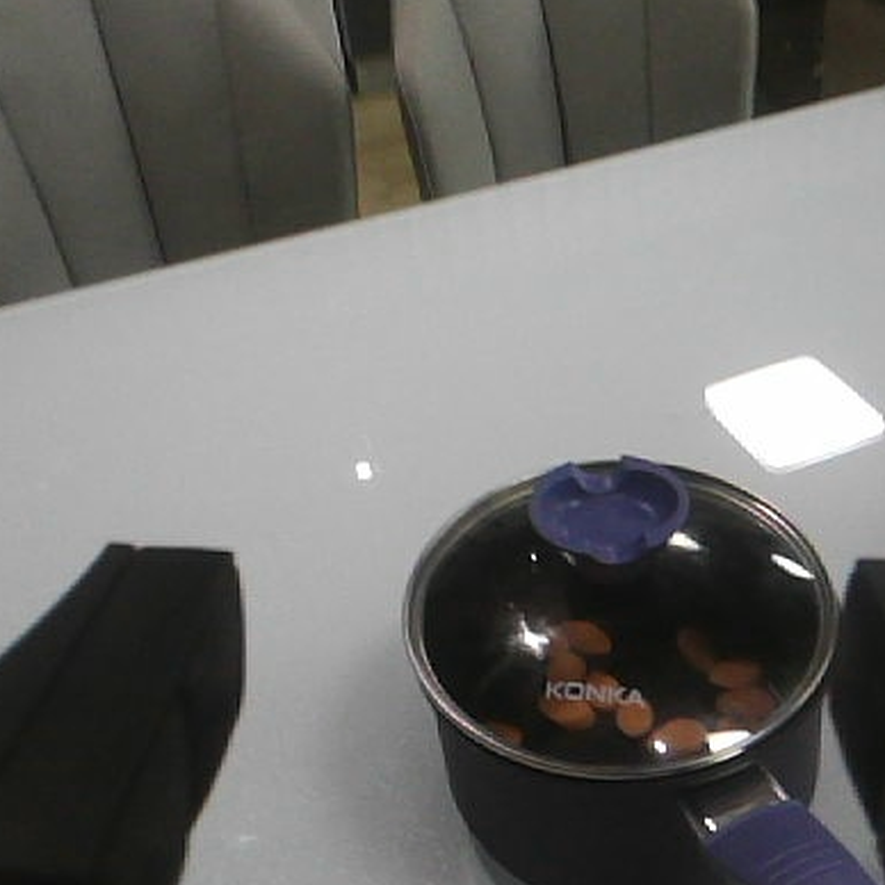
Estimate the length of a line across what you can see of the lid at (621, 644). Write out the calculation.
Actual span ~ 12.3 cm
Edges: (621, 459), (621, 776)
Span in pixels = 776 - 459 = 317 px
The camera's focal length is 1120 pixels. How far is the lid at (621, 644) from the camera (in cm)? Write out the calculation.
Distance = focal length * actual span / span in pixels = 1120 * 12.3 / 317 = 43.5 cm
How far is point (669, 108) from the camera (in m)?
1.479
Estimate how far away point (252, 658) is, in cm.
55.8
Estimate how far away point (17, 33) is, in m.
1.258
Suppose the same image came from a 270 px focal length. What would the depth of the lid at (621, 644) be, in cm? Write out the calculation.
Distance = focal length * actual span / span in pixels = 270 * 12.3 / 317 = 10.5 cm
